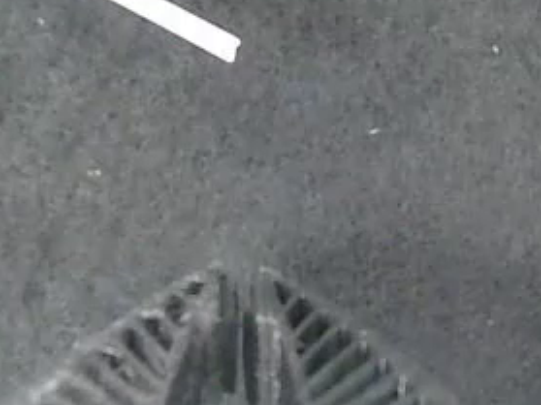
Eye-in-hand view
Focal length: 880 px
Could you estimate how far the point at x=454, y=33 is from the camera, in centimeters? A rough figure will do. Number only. 14
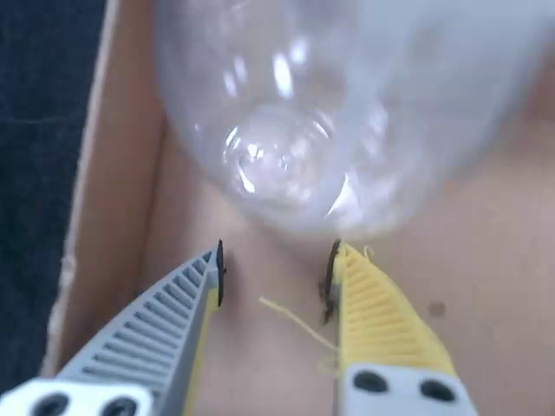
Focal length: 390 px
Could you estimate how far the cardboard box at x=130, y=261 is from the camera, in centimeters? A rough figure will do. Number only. 13
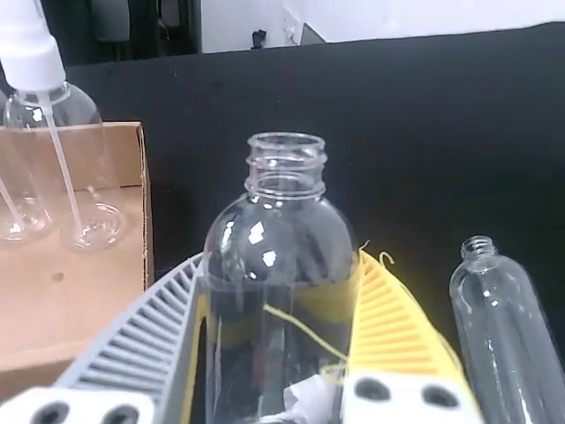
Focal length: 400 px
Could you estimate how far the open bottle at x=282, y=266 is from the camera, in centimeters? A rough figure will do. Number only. 10
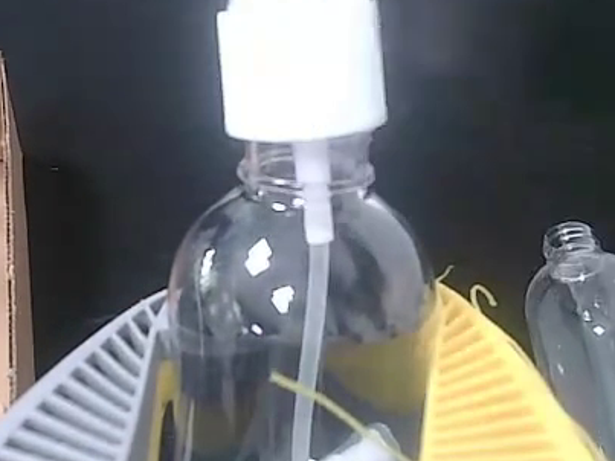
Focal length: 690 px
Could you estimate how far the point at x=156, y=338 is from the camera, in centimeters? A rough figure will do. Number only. 11
